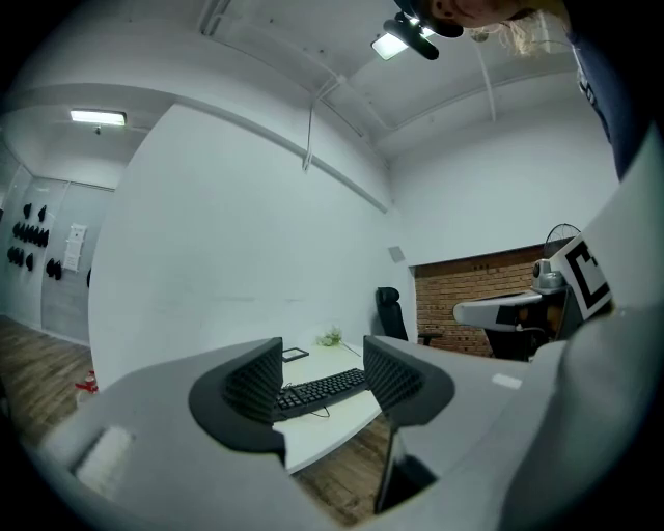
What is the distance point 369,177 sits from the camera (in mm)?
1711

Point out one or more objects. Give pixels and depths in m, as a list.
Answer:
- keyboard (321, 390): 0.383 m

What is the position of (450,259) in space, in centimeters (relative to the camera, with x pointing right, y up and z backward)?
(134.2, 3.3, -148.3)

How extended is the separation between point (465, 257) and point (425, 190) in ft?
3.290

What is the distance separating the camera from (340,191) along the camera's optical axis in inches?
53.08

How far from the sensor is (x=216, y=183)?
64.1 cm

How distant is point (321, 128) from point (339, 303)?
5.251 feet

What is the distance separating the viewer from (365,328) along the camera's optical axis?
129.4 centimetres

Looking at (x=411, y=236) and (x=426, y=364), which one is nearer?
(x=426, y=364)

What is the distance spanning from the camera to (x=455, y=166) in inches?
58.84

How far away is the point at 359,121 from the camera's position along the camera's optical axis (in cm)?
176.6

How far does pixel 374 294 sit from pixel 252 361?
4.901 feet

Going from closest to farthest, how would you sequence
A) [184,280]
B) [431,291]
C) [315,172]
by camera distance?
[184,280] → [315,172] → [431,291]

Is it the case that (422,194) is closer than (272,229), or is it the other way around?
(272,229)

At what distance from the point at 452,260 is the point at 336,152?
1696 millimetres

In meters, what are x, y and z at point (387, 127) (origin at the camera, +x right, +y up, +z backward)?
(0.757, 1.780, -1.598)

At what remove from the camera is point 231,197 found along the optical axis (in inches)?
27.48

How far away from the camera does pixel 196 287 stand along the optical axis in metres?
0.545
